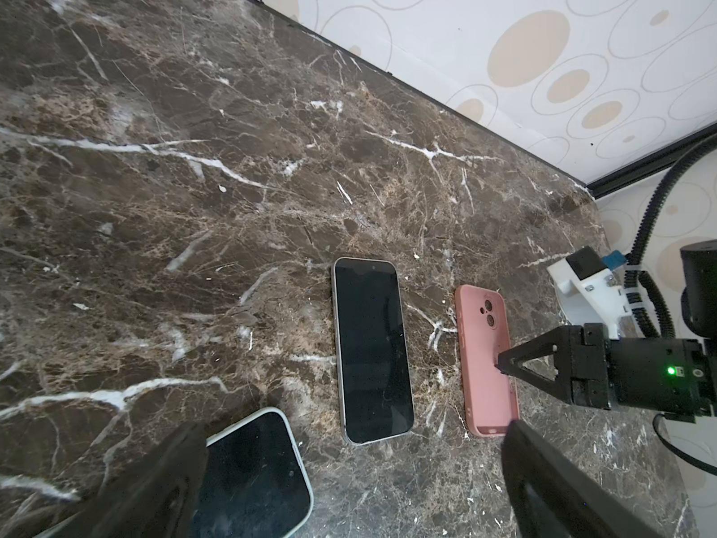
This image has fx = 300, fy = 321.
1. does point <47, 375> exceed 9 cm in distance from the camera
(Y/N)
Y
